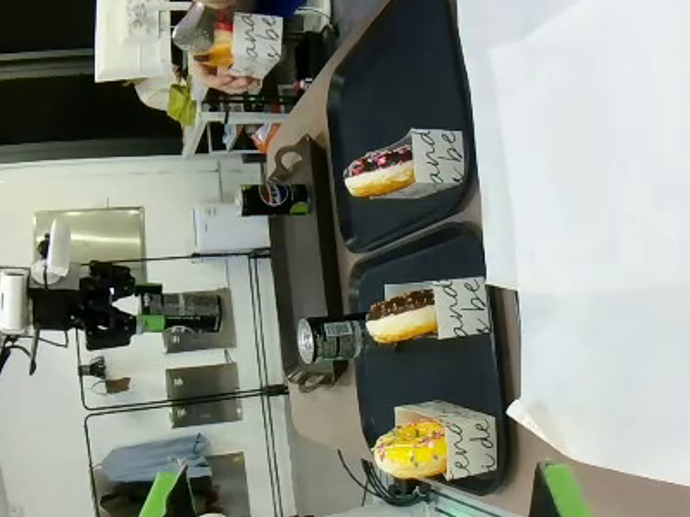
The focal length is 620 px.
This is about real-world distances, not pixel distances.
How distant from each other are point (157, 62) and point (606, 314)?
9.457 ft

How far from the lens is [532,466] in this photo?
507mm

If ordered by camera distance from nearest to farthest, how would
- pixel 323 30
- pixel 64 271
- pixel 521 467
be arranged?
pixel 521 467
pixel 64 271
pixel 323 30

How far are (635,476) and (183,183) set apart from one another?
4349mm

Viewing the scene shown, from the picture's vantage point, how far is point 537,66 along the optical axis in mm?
459

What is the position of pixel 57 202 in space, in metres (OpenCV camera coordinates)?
(-2.057, -0.428, 4.154)

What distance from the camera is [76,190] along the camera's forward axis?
420.5cm

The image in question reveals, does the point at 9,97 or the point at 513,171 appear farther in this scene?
the point at 9,97

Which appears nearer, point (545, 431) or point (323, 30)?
point (545, 431)

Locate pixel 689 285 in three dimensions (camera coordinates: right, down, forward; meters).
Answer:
(0.213, 0.013, 0.346)

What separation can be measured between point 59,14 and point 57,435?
3295 mm

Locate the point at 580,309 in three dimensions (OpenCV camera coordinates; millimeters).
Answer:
(173, 36, 435)

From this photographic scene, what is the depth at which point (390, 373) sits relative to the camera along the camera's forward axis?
764 millimetres

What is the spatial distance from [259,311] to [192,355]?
631mm

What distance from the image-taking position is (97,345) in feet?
2.45

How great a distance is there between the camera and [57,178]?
417.4cm

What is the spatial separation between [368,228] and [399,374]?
19.4 centimetres

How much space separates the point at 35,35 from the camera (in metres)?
4.40

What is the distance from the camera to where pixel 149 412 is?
4.49m

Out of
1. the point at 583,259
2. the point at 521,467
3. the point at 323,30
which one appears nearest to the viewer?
the point at 583,259

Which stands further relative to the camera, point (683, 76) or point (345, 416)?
point (345, 416)

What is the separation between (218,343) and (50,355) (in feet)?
4.28

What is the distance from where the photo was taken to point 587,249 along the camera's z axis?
42.2cm
